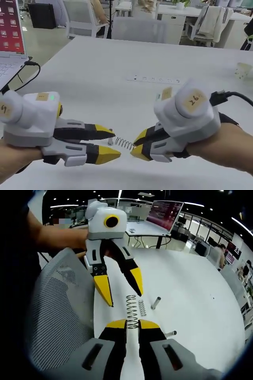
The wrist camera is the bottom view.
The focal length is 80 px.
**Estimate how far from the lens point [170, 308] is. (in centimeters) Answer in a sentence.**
The z-distance from the camera to point [170, 308] is 25.7 centimeters.

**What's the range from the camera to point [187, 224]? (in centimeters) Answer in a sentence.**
Point [187, 224] is at a depth of 336.9 centimeters.

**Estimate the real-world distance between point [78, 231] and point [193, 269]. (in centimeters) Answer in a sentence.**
The distance from point [78, 231] to point [193, 269] is 64.8 centimeters.

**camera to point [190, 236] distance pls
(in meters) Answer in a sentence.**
From where the picture was taken, point [190, 236] is about 3.713 meters away.

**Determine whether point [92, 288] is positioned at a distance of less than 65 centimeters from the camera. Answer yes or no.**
yes

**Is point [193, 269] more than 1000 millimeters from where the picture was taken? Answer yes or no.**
no

